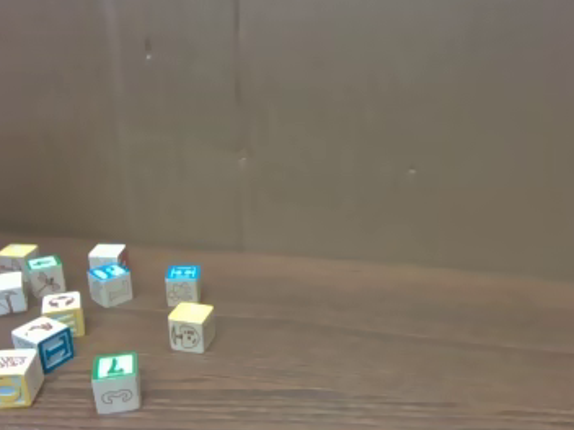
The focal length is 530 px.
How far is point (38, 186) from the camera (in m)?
0.649
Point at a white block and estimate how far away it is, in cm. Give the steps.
Pixel: (114, 372)
Edge pixels: (111, 356), (120, 410)
Size in pixels = √((120 − 111)² + (410 − 356)²) = 55 px
Physical size ≈ 3.9 cm
Distance from the camera = focal length × physical size ÷ size in pixels = 530 × 3.9 ÷ 55 = 37.6 cm
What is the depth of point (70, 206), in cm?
65.6
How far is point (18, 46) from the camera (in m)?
0.577
